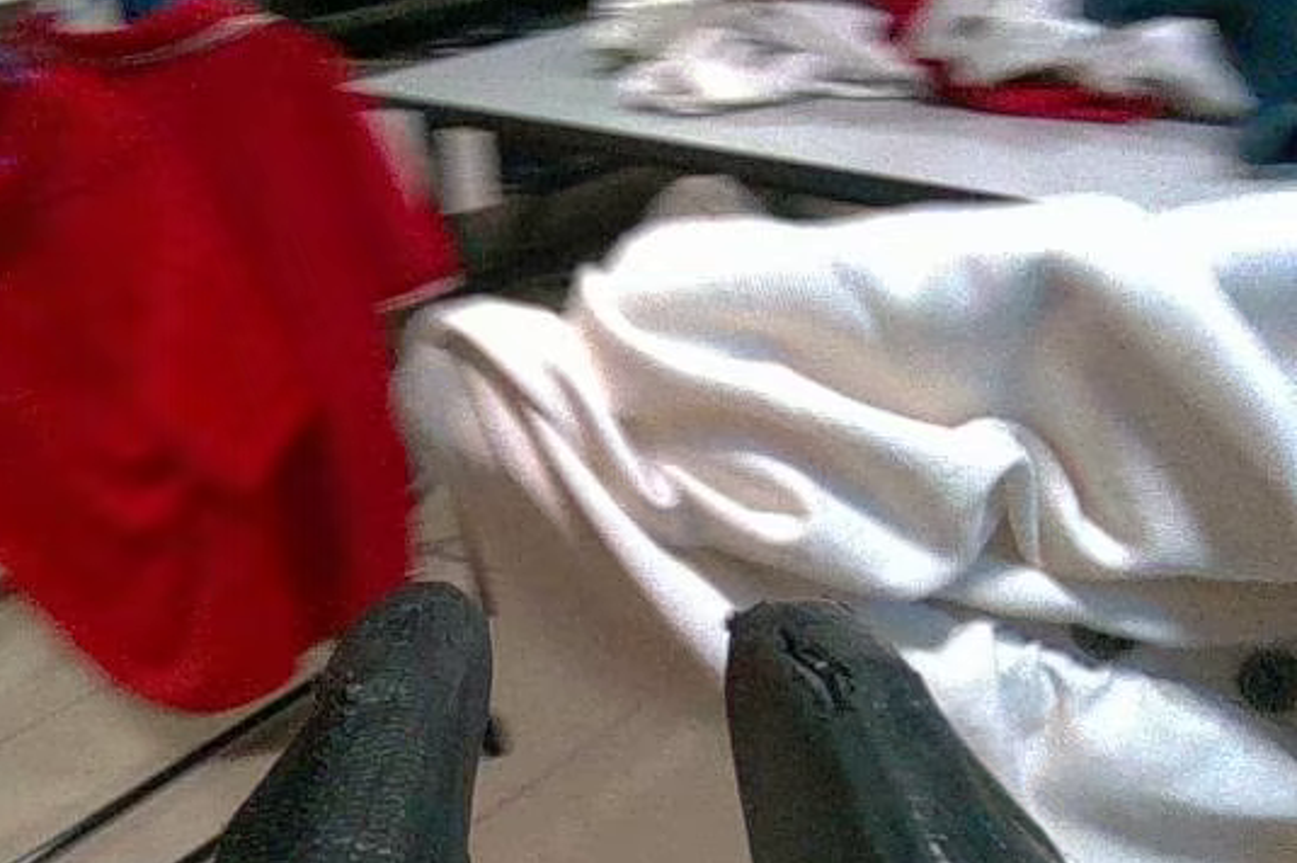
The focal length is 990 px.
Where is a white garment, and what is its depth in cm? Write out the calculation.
Location: (760, 52)
Edges: (641, 64), (887, 44)
Size in the image = √((887 - 641)² + (64 - 44)²) = 247 px
Physical size ≈ 17.9 cm
Depth = focal length · physical size / size in the image = 990 · 17.9 / 247 = 71.7 cm
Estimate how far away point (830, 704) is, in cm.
7.4
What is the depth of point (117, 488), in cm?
85.2
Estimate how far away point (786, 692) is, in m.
0.080
